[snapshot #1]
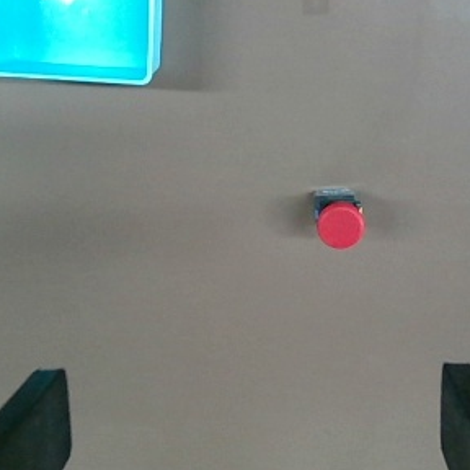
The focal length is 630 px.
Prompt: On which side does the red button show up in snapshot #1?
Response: Right.

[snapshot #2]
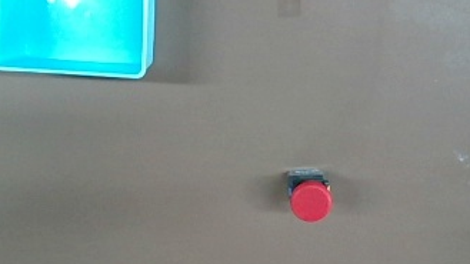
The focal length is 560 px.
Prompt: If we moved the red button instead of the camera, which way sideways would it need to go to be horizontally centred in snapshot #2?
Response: Left.

